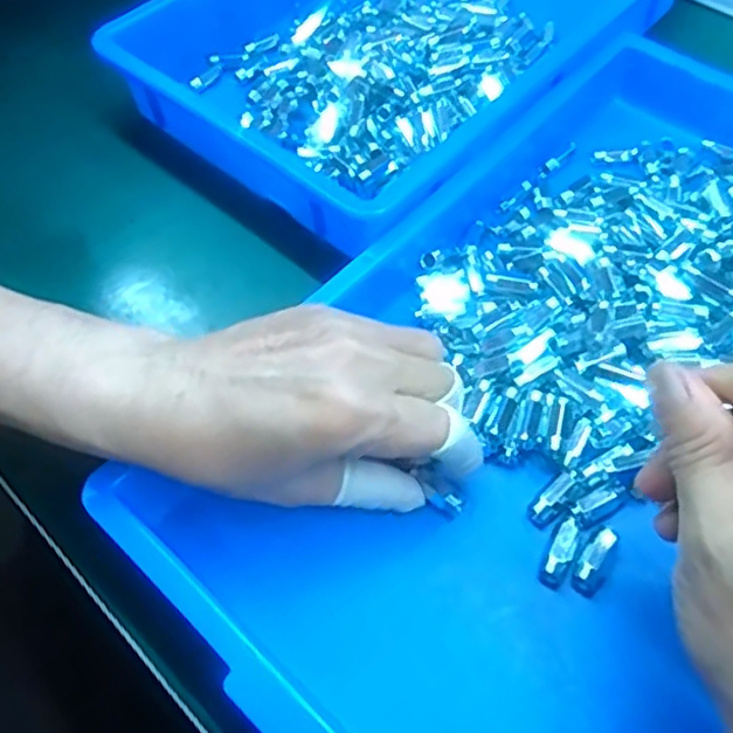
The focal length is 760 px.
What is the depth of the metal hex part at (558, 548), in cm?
33.1
